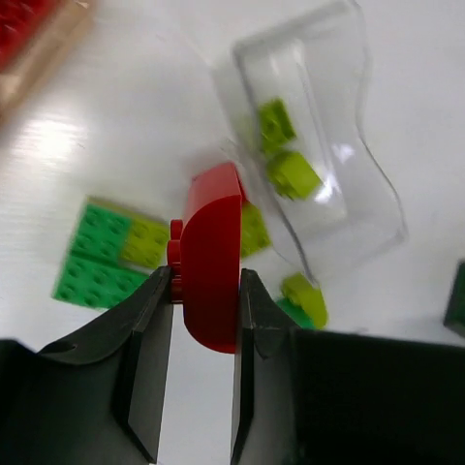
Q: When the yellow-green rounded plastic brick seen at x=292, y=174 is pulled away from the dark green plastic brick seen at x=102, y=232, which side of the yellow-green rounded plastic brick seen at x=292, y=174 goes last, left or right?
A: Left
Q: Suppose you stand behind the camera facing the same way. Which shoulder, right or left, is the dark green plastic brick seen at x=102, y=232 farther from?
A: Right
